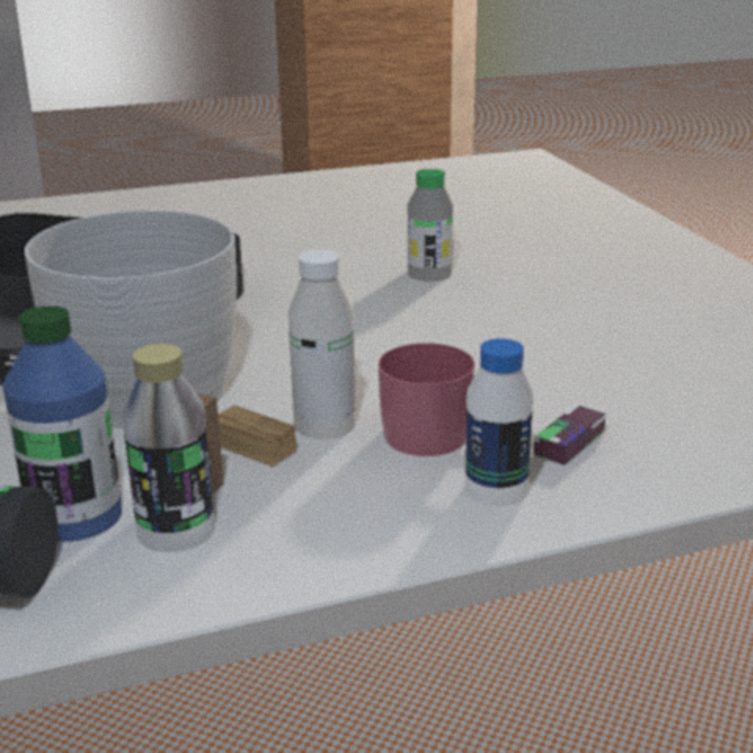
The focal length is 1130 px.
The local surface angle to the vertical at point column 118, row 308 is 2°.
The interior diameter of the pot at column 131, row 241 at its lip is 6 inches.
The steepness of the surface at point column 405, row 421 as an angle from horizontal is 87°.
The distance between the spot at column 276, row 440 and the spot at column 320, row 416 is 2 inches.
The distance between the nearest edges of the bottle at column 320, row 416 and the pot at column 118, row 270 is 2 inches.
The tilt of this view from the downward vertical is 64°.
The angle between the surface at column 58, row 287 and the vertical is 1°.
